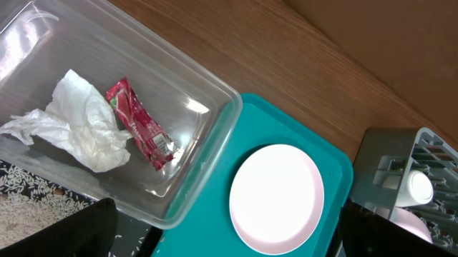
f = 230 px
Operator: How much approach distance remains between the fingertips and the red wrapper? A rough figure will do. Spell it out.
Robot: Twenty-two centimetres
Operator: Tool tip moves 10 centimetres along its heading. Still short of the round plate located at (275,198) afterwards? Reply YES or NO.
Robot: YES
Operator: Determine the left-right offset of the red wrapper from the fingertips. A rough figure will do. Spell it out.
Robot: Twelve centimetres to the left
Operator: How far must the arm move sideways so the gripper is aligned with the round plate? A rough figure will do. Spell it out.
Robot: Eight centimetres to the right
